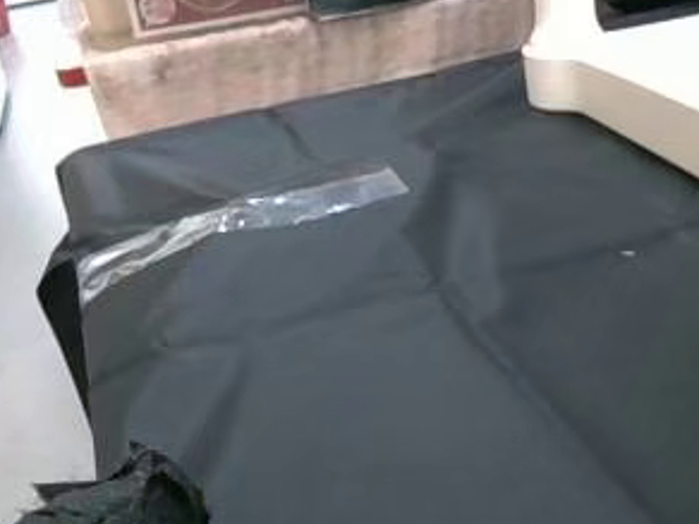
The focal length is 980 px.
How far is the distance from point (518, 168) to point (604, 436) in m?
0.264

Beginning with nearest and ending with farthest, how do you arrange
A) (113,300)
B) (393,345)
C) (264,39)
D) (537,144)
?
(393,345) < (113,300) < (537,144) < (264,39)

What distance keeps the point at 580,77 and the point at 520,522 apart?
411 mm

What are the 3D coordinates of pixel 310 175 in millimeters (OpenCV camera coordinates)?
(-23, -49, 592)

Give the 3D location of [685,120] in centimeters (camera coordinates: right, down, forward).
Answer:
(17.3, -7.2, 50.1)

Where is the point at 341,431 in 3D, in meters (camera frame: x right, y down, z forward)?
(-0.003, 0.061, 0.342)

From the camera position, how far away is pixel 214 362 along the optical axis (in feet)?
1.327

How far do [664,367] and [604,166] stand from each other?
215mm

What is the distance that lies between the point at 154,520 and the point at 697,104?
46.3 cm

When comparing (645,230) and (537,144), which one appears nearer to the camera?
(645,230)

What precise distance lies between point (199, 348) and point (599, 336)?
16.6 cm

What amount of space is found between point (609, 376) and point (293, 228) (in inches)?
8.76

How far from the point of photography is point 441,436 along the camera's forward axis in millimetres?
328

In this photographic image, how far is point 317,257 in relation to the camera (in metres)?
0.482

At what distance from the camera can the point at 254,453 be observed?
1.114 ft

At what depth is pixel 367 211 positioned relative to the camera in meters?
0.524

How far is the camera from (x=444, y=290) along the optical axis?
1.403ft

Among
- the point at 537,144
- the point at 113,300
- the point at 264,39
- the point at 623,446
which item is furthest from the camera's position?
the point at 264,39

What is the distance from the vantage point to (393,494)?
30.5 cm

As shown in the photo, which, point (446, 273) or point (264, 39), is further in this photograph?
point (264, 39)

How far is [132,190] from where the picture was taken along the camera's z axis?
0.627 meters

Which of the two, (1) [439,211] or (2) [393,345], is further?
(1) [439,211]

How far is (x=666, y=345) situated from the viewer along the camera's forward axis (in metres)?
0.355
